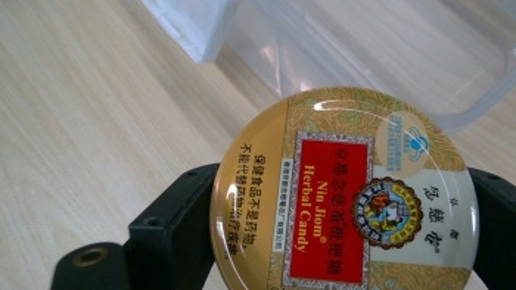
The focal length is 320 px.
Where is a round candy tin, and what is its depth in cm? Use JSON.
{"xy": [345, 233], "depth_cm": 6.9}
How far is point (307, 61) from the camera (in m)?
0.26
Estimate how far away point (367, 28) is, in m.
0.27
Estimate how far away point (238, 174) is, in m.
0.07
